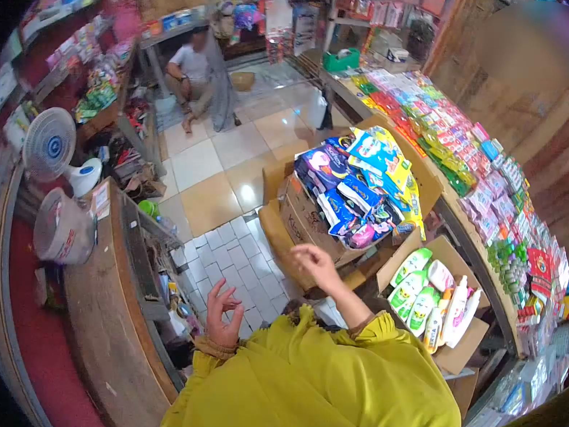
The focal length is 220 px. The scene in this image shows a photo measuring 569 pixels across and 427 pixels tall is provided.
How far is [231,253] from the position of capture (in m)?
1.395

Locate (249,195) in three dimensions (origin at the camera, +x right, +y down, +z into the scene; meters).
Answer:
(-0.417, -0.217, 2.603)

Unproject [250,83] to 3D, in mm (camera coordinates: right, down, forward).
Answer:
(-347, -1249, 1856)

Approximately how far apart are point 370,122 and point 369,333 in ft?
2.514

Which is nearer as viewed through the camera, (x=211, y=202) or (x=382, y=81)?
(x=382, y=81)

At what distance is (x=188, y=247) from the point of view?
1402 millimetres

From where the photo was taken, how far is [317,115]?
1.160 metres

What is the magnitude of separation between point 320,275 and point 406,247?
1.338 feet

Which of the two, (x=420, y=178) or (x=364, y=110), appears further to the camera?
(x=364, y=110)

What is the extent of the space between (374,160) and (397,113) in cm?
34.7

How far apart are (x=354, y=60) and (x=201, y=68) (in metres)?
1.324

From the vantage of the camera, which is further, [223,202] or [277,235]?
[223,202]

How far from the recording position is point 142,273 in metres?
0.670

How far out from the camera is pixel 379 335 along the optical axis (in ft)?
1.165

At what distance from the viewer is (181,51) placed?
1.473m

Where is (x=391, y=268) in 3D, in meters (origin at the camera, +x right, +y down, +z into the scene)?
(0.356, 0.186, 0.666)

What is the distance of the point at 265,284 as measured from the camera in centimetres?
132.2

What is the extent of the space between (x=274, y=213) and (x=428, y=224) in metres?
1.065

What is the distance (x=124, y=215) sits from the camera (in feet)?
2.368

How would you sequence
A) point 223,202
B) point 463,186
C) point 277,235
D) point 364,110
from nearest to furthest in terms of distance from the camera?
point 463,186 → point 364,110 → point 277,235 → point 223,202

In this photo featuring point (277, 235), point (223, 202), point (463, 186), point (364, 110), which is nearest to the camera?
point (463, 186)

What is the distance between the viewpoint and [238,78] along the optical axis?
69.18 inches

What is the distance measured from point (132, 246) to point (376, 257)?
93.9 cm
